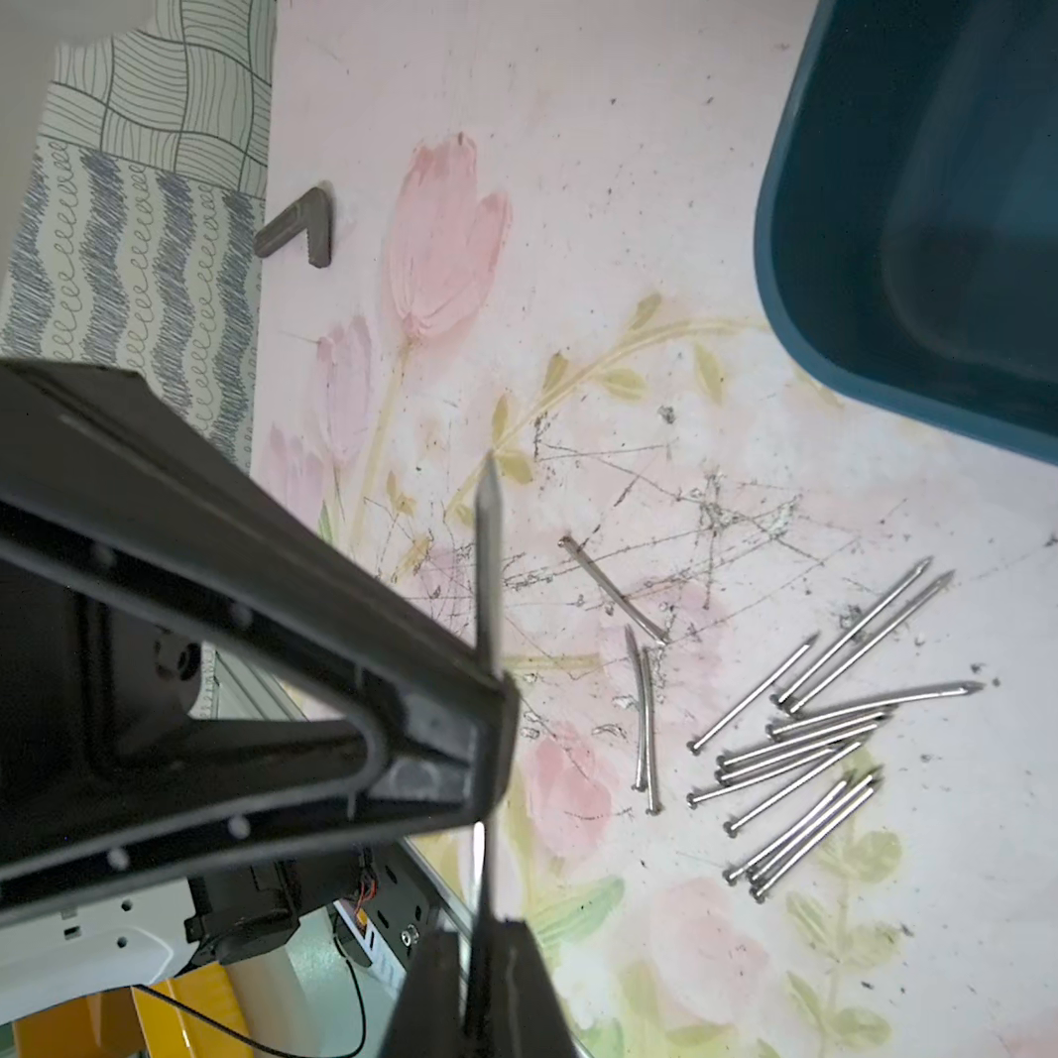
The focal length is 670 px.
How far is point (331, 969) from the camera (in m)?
0.587
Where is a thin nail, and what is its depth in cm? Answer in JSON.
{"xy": [796, 654], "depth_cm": 26.1}
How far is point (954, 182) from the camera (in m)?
0.207
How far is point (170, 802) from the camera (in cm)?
8.5
